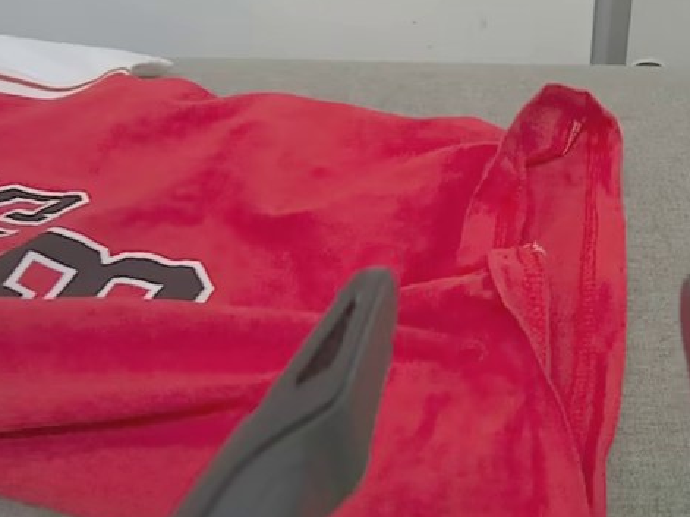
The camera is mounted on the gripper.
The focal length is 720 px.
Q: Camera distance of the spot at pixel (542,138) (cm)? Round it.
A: 31 centimetres
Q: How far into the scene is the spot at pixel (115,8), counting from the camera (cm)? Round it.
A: 70 centimetres
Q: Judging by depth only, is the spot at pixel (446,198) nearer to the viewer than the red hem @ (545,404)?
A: no
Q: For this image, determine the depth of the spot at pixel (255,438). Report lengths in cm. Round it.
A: 8 centimetres
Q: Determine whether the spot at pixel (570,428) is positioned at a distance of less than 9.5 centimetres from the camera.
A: no
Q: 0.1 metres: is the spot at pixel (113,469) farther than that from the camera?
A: yes
